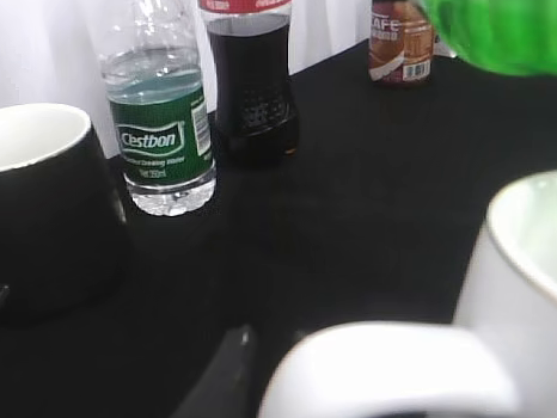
What's the z-distance of the spot at x=342, y=319 from the camera? [centimeters] Answer in a sentence.
Answer:
In this image, the depth of the spot at x=342, y=319 is roughly 27.3 cm.
Find the distance between the spot at x=38, y=80 and the camera. [centimeters] Tell me briefly.
Answer:
The camera depth at the spot at x=38, y=80 is 37.5 cm.
How far apart are the spot at x=165, y=7 and the spot at x=38, y=80 in real space, point to point? [centimeters] Answer in a sentence.
Answer:
The vector from the spot at x=165, y=7 to the spot at x=38, y=80 has a length of 11.3 cm.
I need to know: is the spot at x=67, y=32 nearer the camera than the spot at x=165, y=7 is?
Answer:
Nope
How distant is the spot at x=110, y=102 from the spot at x=457, y=176? [centimeters] Answer in a sentence.
Answer:
The real-world distance between the spot at x=457, y=176 and the spot at x=110, y=102 is approximately 21.7 cm.
How much distance separates the camera from the spot at x=231, y=25? [centimeters] Answer in a sentence.
Answer:
Looking through the camera, the spot at x=231, y=25 is about 35.4 cm away.
I'd like the distance from the camera to the spot at x=110, y=102. [centimeters] Tell me briefly.
Answer:
The spot at x=110, y=102 sits 32.9 cm from the camera.
